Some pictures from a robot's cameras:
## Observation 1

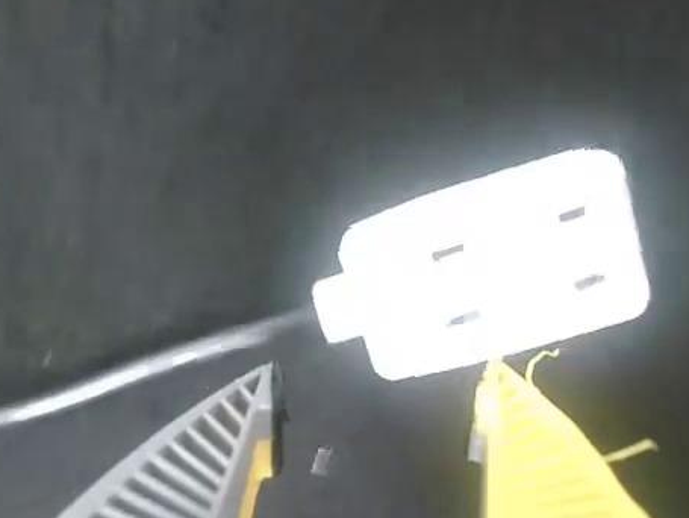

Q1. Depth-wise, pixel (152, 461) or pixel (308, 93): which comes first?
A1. Pixel (152, 461) is in front.

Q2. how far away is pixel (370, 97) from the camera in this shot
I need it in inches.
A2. The camera is 5.7 in from pixel (370, 97).

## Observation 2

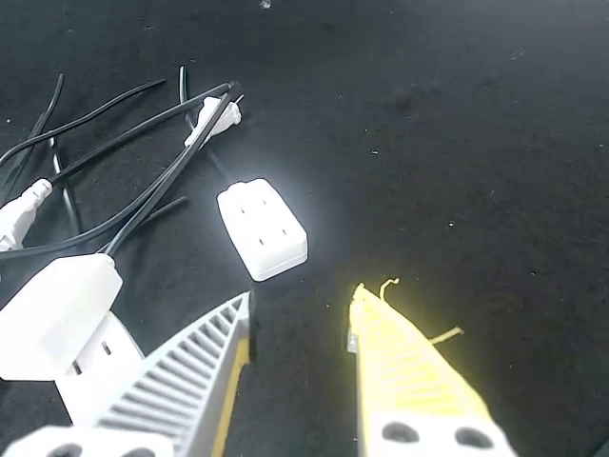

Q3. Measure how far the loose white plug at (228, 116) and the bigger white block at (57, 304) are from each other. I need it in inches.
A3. About 6.0 in.

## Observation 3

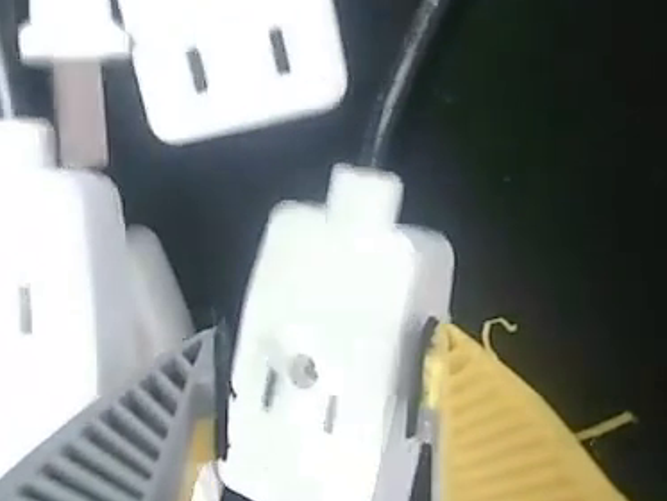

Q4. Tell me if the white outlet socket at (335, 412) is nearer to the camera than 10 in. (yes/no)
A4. Yes.

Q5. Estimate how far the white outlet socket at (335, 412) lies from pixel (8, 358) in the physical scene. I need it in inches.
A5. About 2.1 in.

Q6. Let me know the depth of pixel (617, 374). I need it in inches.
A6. About 6.2 in.

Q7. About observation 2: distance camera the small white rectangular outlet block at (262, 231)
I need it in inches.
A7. 8.0 in from the camera.

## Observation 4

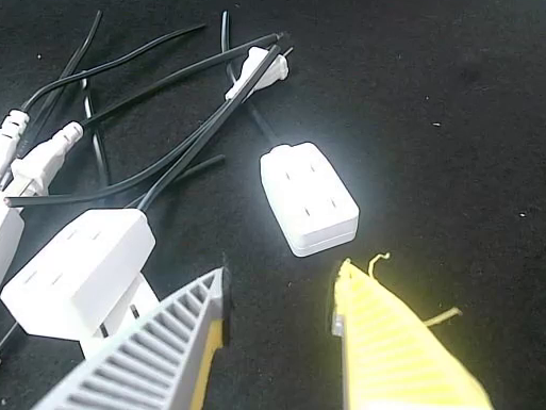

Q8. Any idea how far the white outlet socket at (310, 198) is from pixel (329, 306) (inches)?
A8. Around 1.8 in, point to point.

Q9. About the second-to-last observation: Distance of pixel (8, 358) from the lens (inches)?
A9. About 4.7 in.

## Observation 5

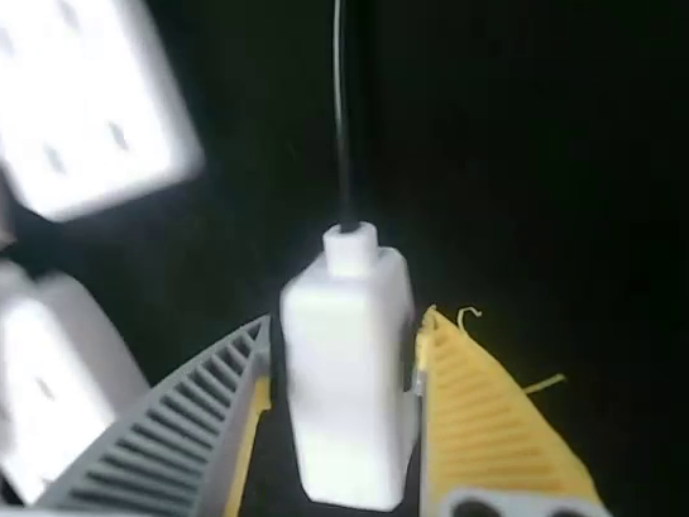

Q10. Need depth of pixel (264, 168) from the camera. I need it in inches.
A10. Close to 5.1 in.

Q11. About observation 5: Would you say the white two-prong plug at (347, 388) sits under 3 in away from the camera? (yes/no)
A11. No.

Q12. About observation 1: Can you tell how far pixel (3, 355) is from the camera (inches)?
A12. Approximately 6.1 in.

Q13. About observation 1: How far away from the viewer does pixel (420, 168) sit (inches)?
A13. It's 5.7 in away.

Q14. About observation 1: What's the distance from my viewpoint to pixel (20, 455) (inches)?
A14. It's roughly 6.2 in from the lens.

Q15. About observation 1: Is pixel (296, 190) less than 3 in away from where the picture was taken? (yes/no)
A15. No.

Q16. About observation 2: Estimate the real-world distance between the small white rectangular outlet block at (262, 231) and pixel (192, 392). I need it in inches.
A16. Approximately 4.8 in.

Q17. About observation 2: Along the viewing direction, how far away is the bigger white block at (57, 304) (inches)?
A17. Close to 6.3 in.

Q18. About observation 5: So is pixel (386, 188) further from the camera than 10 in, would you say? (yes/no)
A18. No.

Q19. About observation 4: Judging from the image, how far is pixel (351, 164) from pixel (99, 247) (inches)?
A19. Around 5.1 in.

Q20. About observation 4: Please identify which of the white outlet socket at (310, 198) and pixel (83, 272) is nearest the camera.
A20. Pixel (83, 272).

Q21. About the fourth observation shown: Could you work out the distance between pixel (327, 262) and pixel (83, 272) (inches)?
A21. Around 4.0 in.

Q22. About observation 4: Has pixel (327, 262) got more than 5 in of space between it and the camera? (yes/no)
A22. Yes.

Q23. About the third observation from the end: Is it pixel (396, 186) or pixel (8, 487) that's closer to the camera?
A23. That would be pixel (8, 487).

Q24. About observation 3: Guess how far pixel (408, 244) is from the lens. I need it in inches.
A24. 5.2 in, roughly.

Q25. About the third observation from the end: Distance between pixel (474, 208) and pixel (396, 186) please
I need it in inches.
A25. roughly 0.8 in

